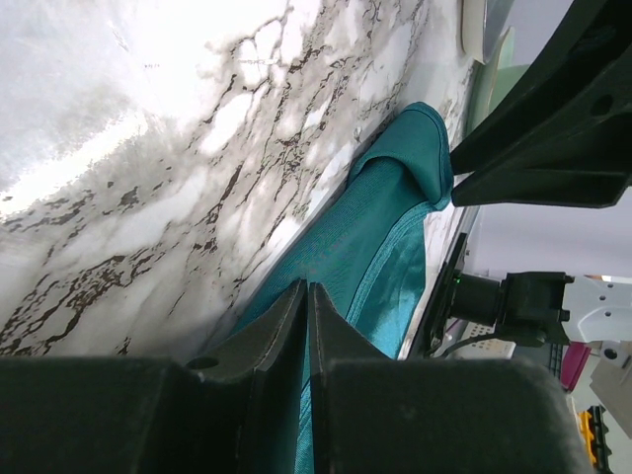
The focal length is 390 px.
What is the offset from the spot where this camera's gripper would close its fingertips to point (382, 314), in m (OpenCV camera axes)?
(0.048, 0.029, 0.103)

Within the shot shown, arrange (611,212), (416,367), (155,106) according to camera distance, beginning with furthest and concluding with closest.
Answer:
(611,212)
(155,106)
(416,367)

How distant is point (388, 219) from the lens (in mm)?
208

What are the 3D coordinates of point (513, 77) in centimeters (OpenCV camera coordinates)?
(22.2, -18.6, 43.5)

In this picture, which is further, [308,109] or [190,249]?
[308,109]

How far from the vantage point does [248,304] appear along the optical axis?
129 mm

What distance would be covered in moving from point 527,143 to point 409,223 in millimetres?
76

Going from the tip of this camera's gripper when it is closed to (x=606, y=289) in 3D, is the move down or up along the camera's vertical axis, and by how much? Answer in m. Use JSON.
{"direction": "down", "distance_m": 0.033}

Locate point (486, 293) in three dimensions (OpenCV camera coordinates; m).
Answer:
(0.215, 0.067, 0.494)

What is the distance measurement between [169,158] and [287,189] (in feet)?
0.17

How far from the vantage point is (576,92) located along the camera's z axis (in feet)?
0.61

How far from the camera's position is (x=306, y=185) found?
14.7 cm

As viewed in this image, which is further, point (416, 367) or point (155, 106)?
point (155, 106)

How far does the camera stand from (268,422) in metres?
0.07

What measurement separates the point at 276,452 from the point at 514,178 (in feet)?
0.59

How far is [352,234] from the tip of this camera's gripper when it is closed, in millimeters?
37

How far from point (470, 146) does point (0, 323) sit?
0.711ft

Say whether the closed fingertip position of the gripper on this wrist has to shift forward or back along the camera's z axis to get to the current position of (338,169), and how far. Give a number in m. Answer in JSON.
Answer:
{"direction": "forward", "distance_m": 0.020}

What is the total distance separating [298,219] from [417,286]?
0.18 metres

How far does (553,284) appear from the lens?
45.0 centimetres

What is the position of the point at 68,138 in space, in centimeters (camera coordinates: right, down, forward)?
(-4.5, -1.9, 6.9)

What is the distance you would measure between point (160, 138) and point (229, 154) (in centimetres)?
2.3

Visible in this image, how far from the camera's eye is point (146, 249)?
0.09 m

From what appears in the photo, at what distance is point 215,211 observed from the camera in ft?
0.35

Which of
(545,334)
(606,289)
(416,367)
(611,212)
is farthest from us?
(611,212)

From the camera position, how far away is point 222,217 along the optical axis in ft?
0.36

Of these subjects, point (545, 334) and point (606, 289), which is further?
point (545, 334)
